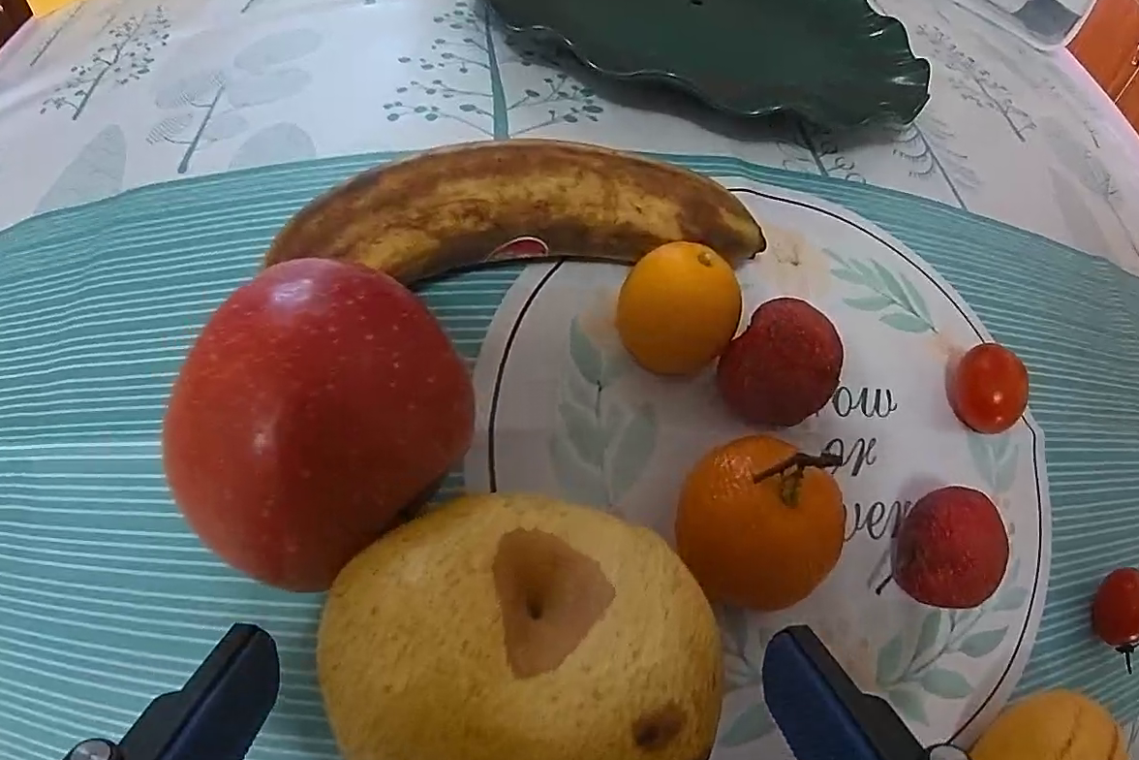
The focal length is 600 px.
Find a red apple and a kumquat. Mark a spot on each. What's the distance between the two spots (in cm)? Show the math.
Red apple: at (315, 417), depth ≈ 9.0 cm
Kumquat: at (677, 306), depth ≈ 13.4 cm
Gap across the image ≈ 7.6 cm
Depth gap = 13.4 - 9.0 = 4.4 cm
Total distance = √(gap across the image² + depth gap²) = √(7.6² + 4.4²) = 8.8 cm
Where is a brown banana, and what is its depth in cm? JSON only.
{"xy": [517, 209], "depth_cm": 14.5}
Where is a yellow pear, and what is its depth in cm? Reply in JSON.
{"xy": [517, 669], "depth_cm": 8.2}
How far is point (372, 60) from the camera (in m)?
0.212
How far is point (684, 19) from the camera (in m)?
0.219
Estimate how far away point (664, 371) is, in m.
0.150
